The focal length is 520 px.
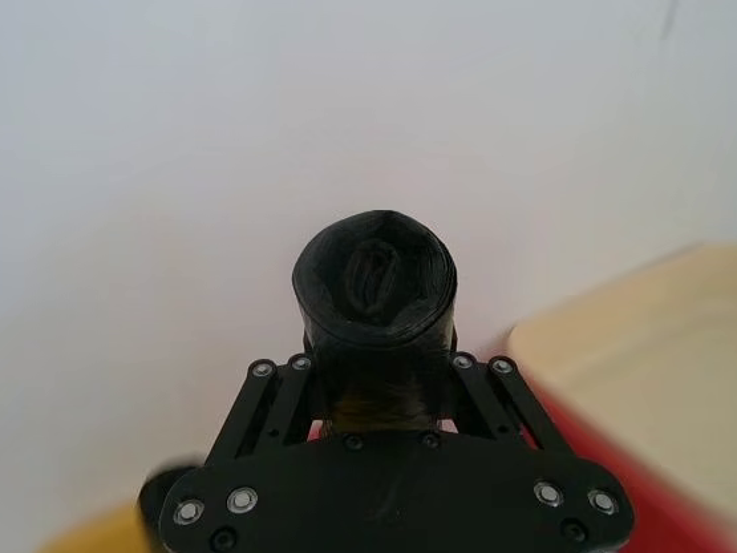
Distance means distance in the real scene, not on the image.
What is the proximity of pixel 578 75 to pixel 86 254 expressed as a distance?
1.257 ft

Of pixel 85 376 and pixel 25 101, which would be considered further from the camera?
pixel 85 376

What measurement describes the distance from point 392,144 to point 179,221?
151mm

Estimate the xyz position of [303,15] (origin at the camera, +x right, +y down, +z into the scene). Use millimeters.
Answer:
(-37, -149, 296)

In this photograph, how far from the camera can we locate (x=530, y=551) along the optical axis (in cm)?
9.7

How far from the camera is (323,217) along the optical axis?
0.350 metres

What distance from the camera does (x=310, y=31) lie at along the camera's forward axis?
30.2 cm

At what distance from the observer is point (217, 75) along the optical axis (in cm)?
28.2

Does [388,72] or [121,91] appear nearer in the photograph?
[121,91]

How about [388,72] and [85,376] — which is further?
[388,72]

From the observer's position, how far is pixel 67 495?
0.308 m

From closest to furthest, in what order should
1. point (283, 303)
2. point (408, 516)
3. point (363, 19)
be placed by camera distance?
1. point (408, 516)
2. point (363, 19)
3. point (283, 303)

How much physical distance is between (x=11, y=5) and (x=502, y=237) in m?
0.366

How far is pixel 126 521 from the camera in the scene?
1.103 feet

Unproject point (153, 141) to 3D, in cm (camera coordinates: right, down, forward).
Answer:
(-11.5, -7.2, 27.6)

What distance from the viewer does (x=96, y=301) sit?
284mm

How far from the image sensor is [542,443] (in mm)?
135

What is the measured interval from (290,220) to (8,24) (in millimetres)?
171

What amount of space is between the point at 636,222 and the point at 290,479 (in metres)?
0.534

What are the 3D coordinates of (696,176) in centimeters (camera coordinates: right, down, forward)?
(34.7, -10.6, 55.2)

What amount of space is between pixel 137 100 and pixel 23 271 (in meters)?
0.104

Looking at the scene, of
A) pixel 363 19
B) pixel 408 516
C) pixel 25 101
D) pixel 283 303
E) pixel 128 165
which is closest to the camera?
pixel 408 516

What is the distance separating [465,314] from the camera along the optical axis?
1.514 ft
